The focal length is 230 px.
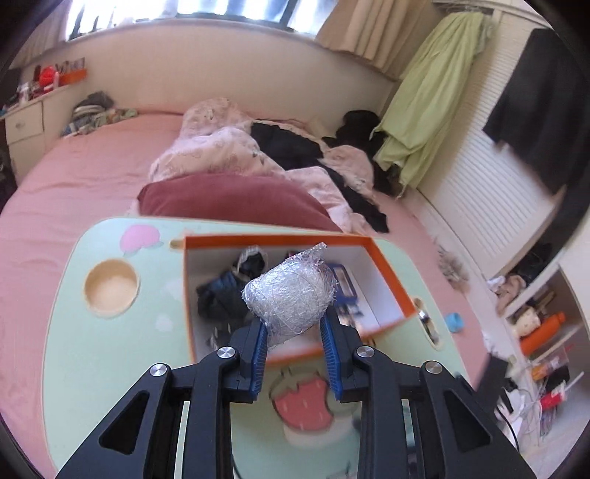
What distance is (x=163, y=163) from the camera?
402 millimetres

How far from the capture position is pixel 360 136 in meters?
1.072

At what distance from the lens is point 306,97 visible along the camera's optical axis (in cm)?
106.4

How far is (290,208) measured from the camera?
1.290ft

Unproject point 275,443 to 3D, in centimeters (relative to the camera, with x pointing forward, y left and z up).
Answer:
(15.3, 1.8, -17.7)

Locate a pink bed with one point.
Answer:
(73, 173)

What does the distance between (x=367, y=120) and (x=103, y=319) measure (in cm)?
136.9

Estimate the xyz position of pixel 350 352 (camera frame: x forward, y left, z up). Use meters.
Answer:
(0.077, -0.021, -0.037)

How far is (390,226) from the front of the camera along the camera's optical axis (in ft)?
2.751

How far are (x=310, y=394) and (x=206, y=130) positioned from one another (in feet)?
2.966

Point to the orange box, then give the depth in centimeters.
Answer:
[280,241], 25.3 centimeters

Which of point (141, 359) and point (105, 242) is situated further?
point (105, 242)

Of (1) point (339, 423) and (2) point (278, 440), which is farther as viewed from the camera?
(1) point (339, 423)

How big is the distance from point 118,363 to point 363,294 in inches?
12.23

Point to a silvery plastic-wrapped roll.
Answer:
[291,295]

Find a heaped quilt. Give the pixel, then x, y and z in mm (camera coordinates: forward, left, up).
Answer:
[221, 147], at (464, 167, 236)

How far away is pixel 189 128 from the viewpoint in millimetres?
701

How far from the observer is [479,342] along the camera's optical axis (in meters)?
0.568

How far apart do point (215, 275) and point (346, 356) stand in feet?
0.621

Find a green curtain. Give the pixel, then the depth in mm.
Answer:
(431, 92), 664 mm

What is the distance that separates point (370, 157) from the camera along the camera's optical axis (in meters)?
1.004

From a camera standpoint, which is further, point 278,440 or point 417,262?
point 417,262
